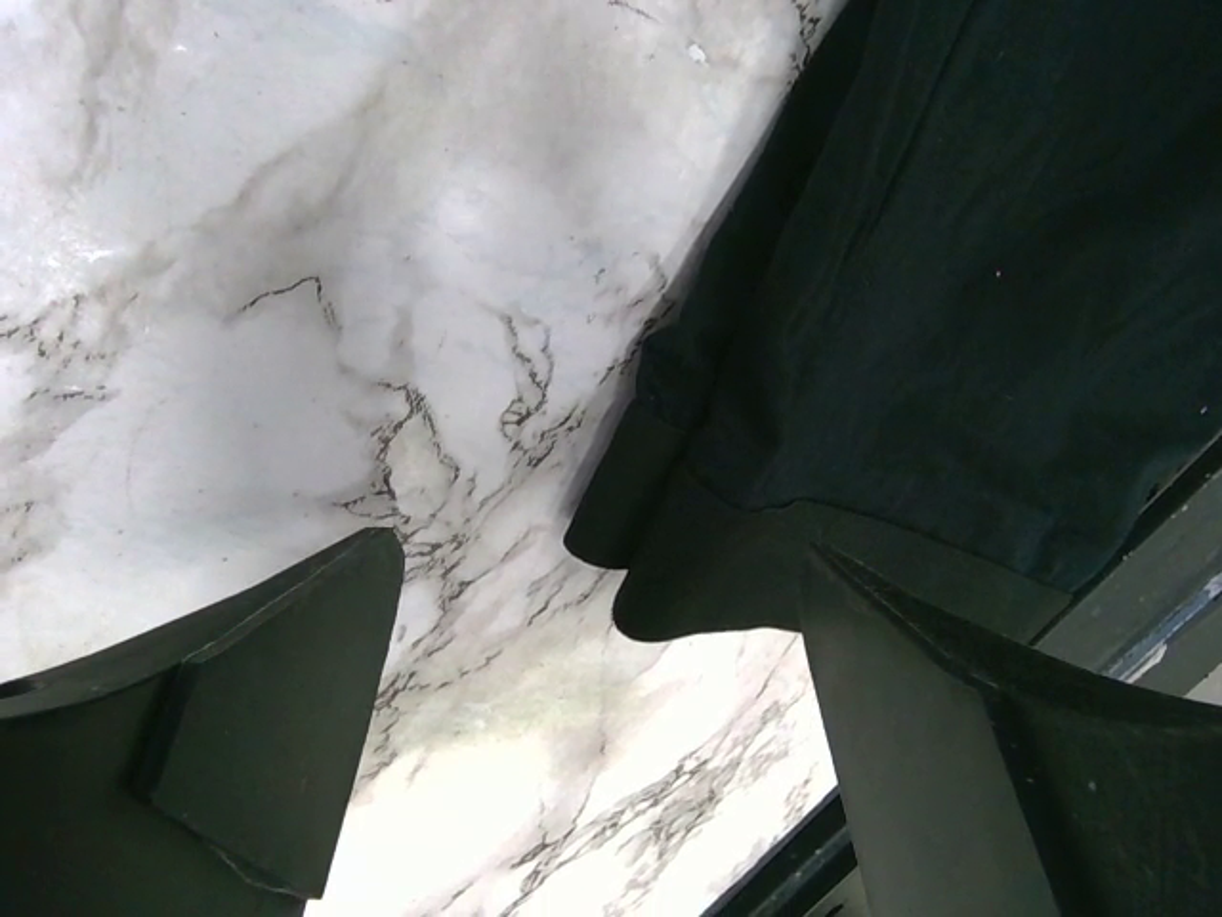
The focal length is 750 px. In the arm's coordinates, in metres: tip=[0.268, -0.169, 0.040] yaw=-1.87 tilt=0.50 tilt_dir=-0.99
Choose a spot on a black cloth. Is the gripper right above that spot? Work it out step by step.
Black cloth: pixel (936, 363)
Going straight down, the gripper lands at: (549, 495)
Offset right in the picture ≈ 0.098 m
Offset up in the picture ≈ 0.022 m
Picture right, in the arm's axes = (cos(yaw), sin(yaw)) = (cos(-1.87), sin(-1.87)) = (-0.295, -0.956)
Picture up, in the arm's axes = (-sin(yaw), cos(yaw)) = (0.956, -0.295)
Move = offset right * picture right + offset up * picture up = 0.098 * (-0.295, -0.956) + 0.022 * (0.956, -0.295) = (-0.008, -0.100) m
Goal = tip + move = (0.268, -0.169) + (-0.008, -0.100) = (0.260, -0.269) m
Length of the move = sqrt((-0.008)^2 + (-0.100)^2) = 0.100 m
Lined up (within 0.02 m)? 0.100 >= 0.02, so no
